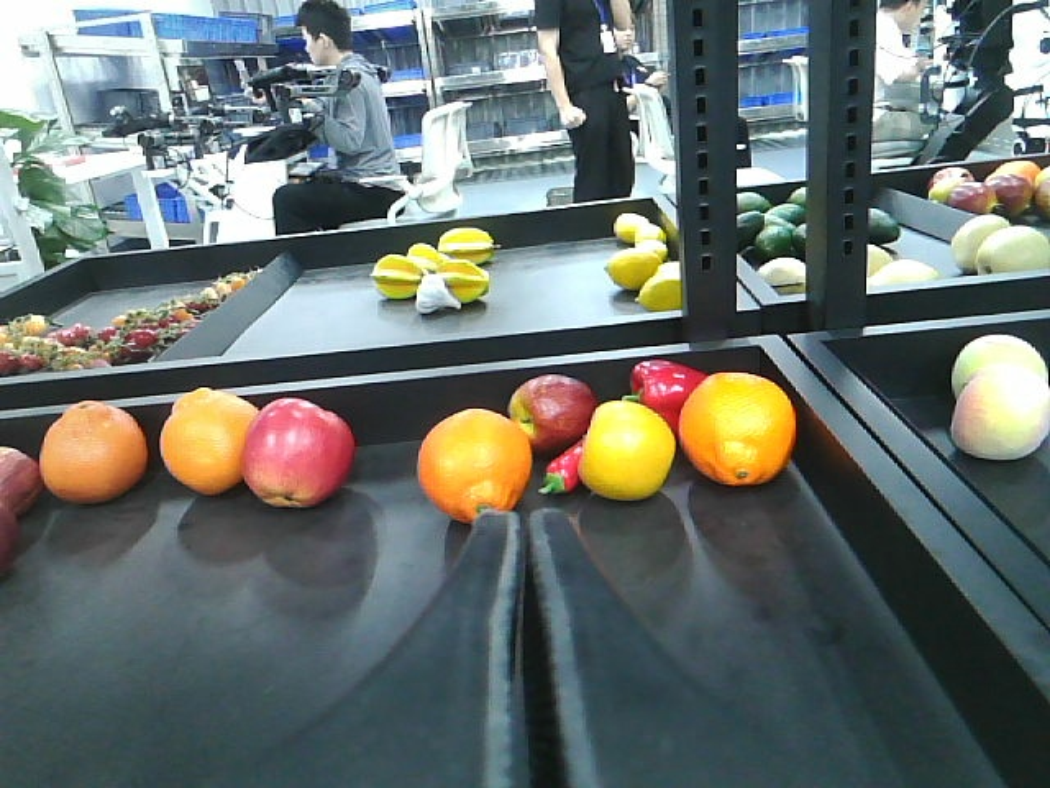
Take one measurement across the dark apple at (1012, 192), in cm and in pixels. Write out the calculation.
Physical size ≈ 7.1 cm
Endpoints: (1004, 173), (1021, 212)
Apparent size = √((1021 − 1004)² + (212 − 173)²) = 43 px
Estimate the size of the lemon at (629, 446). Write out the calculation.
Physical size ≈ 7.9 cm
Endpoints: (616, 500), (640, 404)
Apparent size = √((640 − 616)² + (500 − 404)²) = 99 px
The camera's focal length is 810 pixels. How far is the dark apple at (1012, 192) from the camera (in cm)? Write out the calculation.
Distance from the camera = focal length × physical size ÷ apparent size = 810 × 7.1 ÷ 43 = 133.7 cm
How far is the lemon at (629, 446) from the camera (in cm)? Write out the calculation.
Distance from the camera = focal length × physical size ÷ apparent size = 810 × 7.9 ÷ 99 = 64.6 cm
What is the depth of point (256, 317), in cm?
129.3
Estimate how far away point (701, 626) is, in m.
0.516
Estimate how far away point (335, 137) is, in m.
3.201
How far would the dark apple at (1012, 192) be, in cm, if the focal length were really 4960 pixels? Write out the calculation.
Distance from the camera = focal length × physical size ÷ apparent size = 4960 × 7.1 ÷ 43 = 819.0 cm
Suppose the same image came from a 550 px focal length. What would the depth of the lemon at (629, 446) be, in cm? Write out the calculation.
Distance from the camera = focal length × physical size ÷ apparent size = 550 × 7.9 ÷ 99 = 43.9 cm
